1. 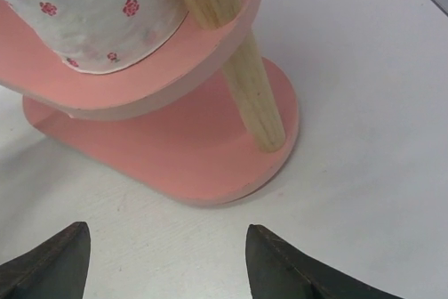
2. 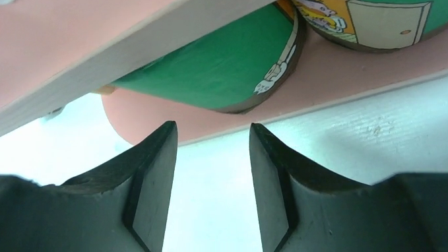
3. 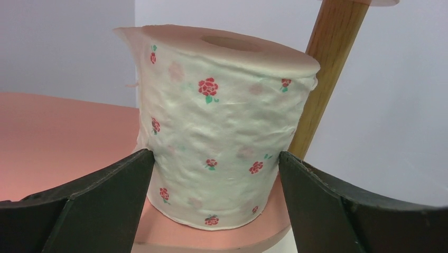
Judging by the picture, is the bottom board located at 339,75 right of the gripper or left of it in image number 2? right
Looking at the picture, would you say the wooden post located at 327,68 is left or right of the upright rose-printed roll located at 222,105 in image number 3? right
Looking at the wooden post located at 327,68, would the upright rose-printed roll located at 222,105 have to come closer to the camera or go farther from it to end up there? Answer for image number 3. farther
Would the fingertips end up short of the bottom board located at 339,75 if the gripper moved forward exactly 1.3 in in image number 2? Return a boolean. true
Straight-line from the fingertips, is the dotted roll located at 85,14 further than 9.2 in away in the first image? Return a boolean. false
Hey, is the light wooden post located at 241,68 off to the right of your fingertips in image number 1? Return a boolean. true
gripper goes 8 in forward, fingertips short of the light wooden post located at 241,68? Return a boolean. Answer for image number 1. false
